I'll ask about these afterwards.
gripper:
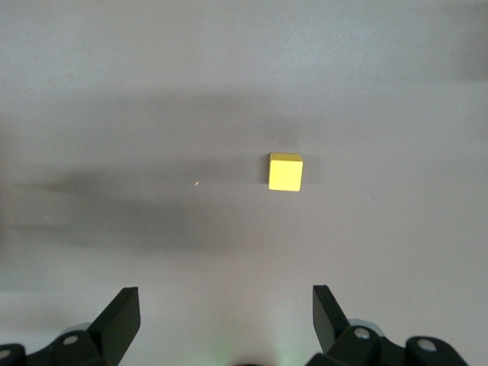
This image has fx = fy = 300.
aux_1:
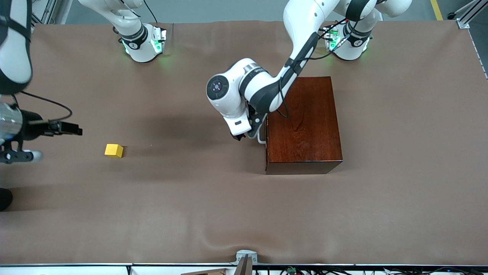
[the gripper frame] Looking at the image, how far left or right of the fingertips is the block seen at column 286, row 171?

Looks like 7.8 centimetres to the right.

